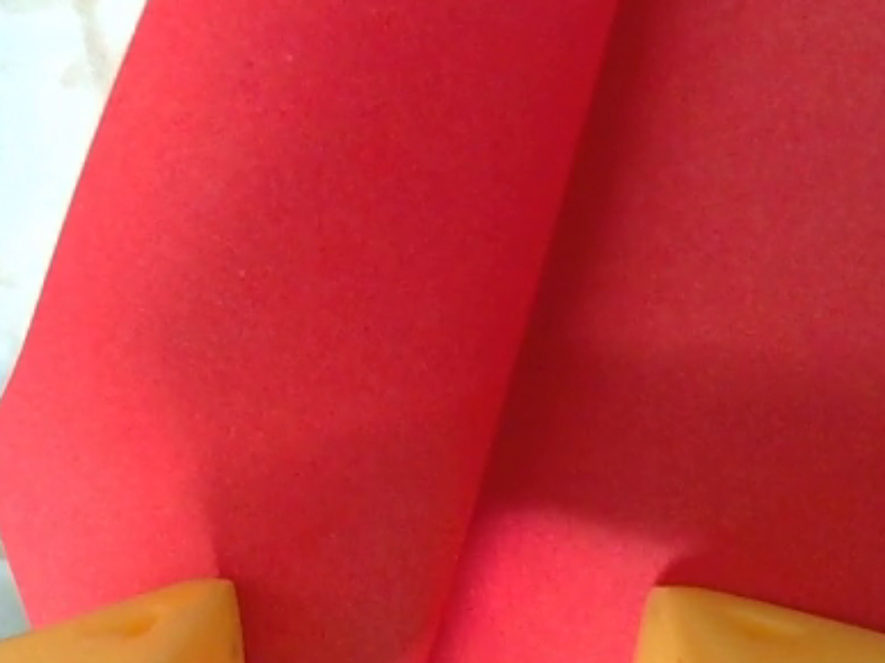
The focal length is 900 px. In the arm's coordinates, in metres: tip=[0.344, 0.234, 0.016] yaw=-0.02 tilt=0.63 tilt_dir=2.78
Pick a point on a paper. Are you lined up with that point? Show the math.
Paper: pixel (630, 181)
Where the gripper would land if lowered vertically: (471, 604)
Offset right in the picture ≈ 0.014 m
Offset up in the picture ≈ 0.046 m
Picture right, in the arm's axes = (cos(yaw), sin(yaw)) = (cos(-0.02), sin(-0.02)) = (1.000, -0.020)
Picture up, in the arm's axes = (-sin(yaw), cos(yaw)) = (0.020, 1.000)
Move = offset right × picture right + offset up × picture up = 0.014 × (1.000, -0.020) + 0.046 × (0.020, 1.000) = (0.015, 0.046) m
Target = tip + move = (0.344, 0.234) + (0.015, 0.046) = (0.359, 0.280) m
Length of the move = √(0.015² + 0.046²) = 0.048 m
Lined up (within 0.02 m)? 0.048 ≥ 0.02, so no
